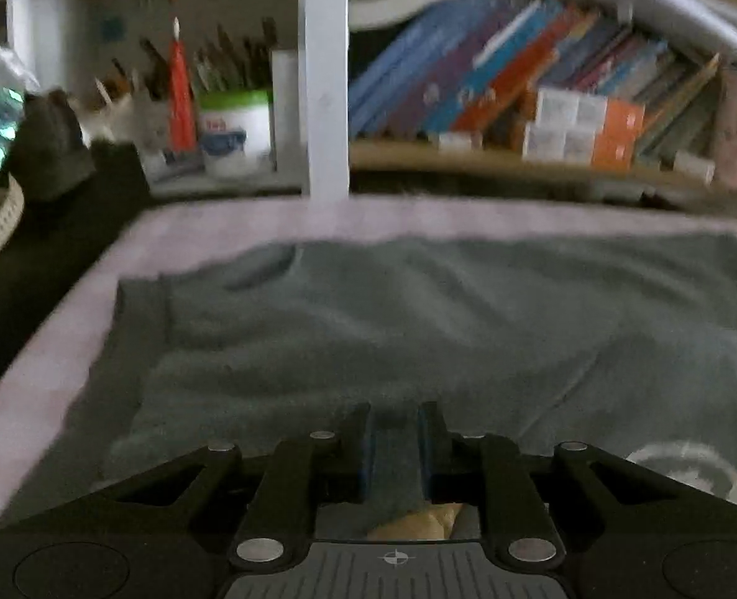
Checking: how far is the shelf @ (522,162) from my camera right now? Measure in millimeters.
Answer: 472mm
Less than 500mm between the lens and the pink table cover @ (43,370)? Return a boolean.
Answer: true
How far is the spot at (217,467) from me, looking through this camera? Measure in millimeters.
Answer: 82mm
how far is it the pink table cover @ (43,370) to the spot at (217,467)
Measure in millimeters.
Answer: 225mm
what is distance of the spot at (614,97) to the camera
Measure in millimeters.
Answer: 484mm
